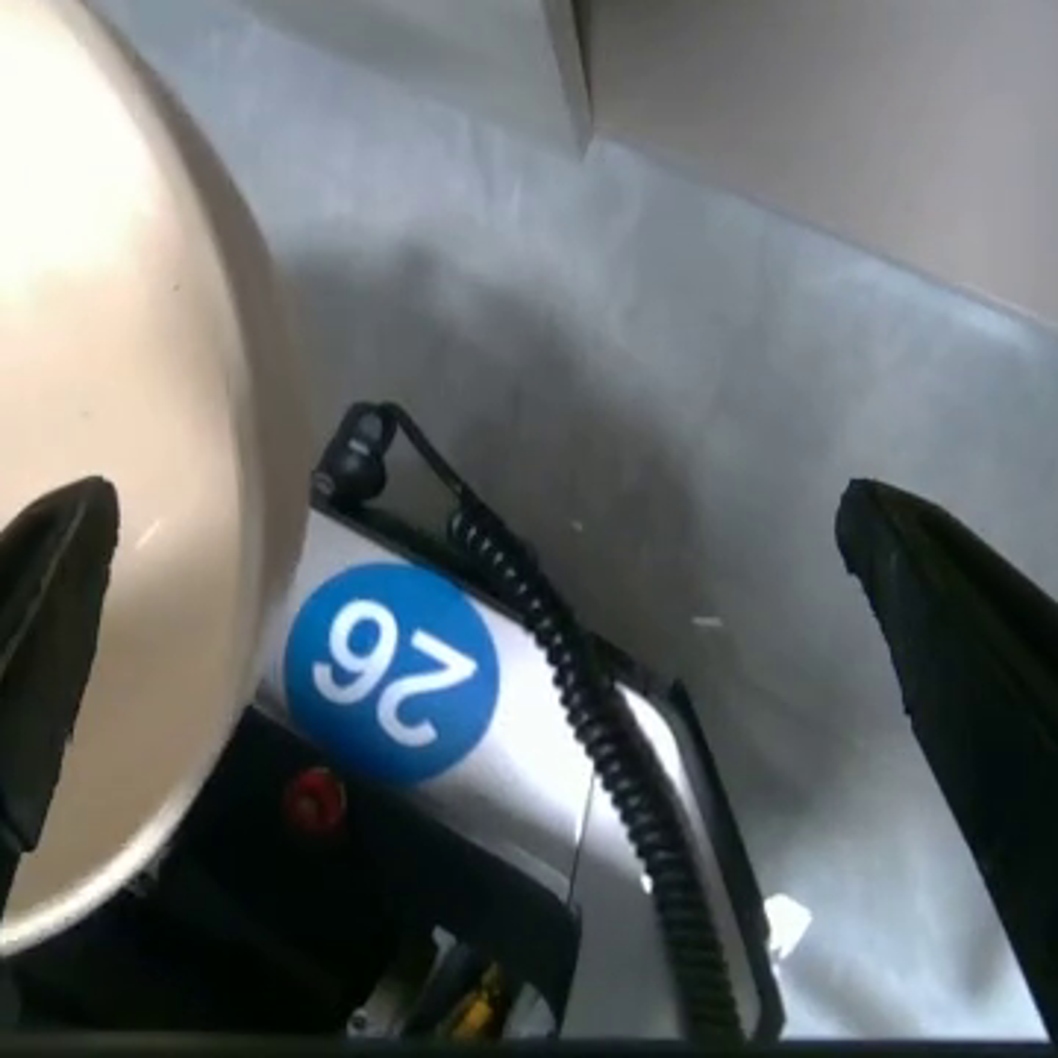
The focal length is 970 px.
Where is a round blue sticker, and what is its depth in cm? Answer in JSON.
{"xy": [395, 680], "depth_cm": 42.4}
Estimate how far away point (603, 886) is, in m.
0.413
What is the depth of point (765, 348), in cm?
60.7
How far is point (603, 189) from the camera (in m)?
0.621
